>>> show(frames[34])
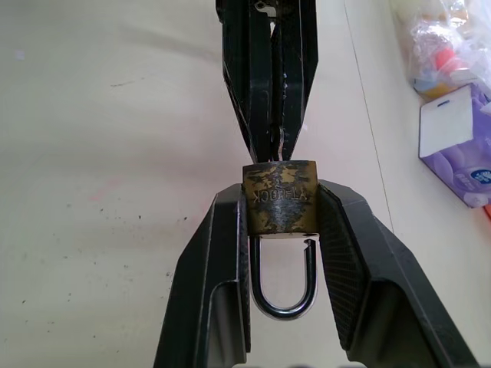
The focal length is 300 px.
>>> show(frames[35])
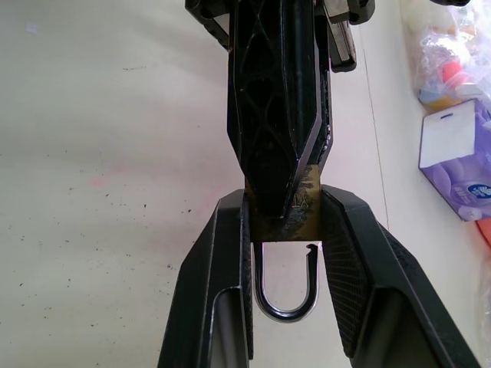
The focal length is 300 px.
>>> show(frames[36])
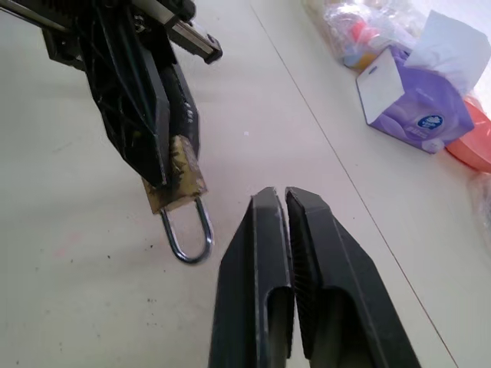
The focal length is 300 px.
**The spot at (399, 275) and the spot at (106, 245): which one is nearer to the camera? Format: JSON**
{"value": "spot at (106, 245)"}

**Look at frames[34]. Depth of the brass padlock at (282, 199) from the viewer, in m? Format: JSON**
{"value_m": 0.091}

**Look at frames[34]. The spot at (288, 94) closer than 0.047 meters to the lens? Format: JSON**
{"value": false}

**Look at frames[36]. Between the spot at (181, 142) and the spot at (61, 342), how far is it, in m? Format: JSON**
{"value_m": 0.113}

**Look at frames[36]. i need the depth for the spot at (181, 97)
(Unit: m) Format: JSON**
{"value_m": 0.127}

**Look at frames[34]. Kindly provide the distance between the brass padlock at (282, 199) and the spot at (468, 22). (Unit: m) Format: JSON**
{"value_m": 0.494}

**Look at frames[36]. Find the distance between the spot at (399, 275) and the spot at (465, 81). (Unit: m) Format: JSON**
{"value_m": 0.260}

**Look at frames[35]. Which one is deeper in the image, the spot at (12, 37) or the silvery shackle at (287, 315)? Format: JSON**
{"value": "spot at (12, 37)"}

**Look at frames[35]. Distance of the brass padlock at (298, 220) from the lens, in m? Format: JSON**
{"value_m": 0.089}

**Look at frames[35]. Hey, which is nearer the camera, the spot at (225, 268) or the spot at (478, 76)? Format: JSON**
{"value": "spot at (225, 268)"}

